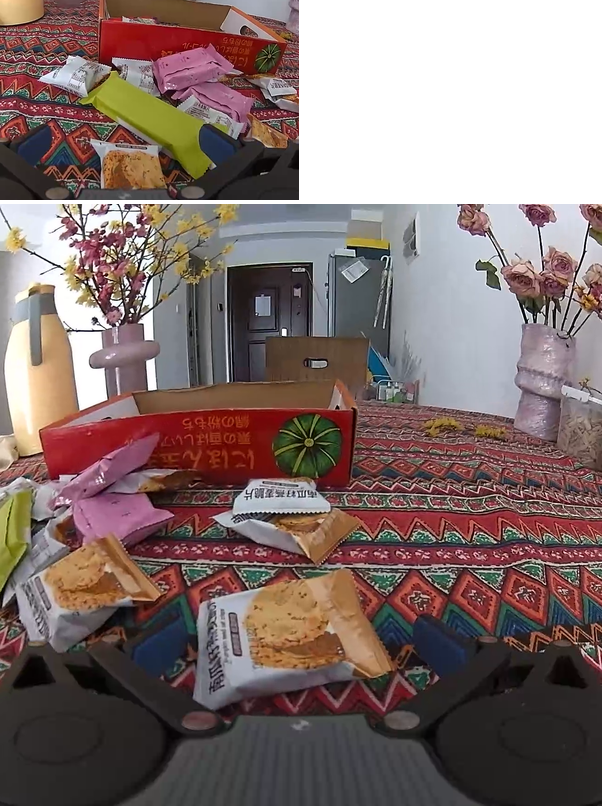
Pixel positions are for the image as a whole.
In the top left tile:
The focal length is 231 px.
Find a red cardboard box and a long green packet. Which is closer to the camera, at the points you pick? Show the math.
Red cardboard box: pixel (178, 45), depth ≈ 31.7 cm
Long green packet: pixel (153, 120), depth ≈ 20.9 cm
Comparison: 20.9 < 31.7
Closer to the camera: long green packet
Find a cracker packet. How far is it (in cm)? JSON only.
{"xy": [131, 164], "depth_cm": 15.7}
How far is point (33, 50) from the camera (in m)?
0.351
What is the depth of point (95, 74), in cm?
27.9
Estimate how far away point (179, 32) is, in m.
0.307
